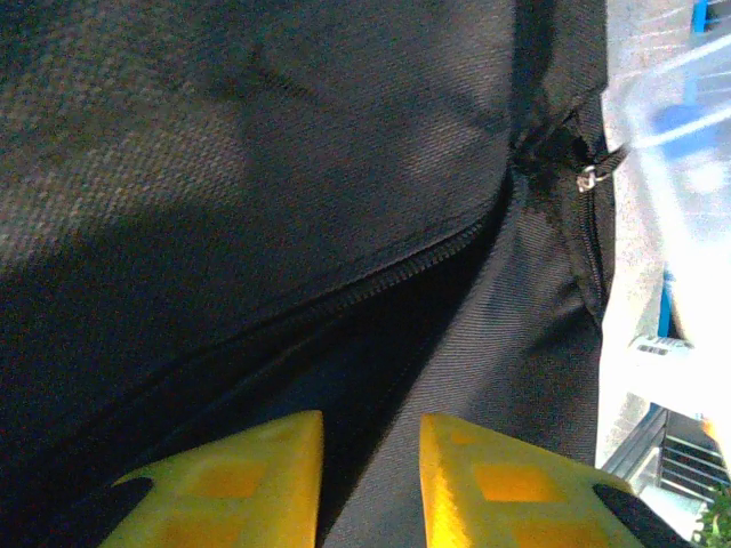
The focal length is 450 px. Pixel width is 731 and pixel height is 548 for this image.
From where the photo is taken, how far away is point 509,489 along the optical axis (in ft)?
0.23

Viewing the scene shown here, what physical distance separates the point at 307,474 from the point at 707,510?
2.268ft

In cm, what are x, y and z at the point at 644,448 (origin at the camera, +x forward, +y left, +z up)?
(56.4, -35.9, -22.4)

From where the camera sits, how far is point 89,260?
64 mm

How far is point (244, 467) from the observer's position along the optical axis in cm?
7.0

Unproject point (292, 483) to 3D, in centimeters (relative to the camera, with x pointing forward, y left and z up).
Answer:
(6.5, 1.1, -3.1)

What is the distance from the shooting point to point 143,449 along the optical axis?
0.07 metres

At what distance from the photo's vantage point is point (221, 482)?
0.217 ft

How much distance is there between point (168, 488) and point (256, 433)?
19 millimetres

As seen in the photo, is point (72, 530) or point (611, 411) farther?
point (611, 411)

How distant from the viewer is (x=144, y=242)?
0.226 ft

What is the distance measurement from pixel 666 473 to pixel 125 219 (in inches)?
29.54

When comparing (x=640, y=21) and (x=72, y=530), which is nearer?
(x=72, y=530)

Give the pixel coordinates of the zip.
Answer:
(391,272)

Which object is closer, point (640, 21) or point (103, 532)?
point (103, 532)

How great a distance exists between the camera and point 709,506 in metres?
0.55

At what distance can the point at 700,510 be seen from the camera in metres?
0.55

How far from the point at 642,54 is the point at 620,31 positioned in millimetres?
51
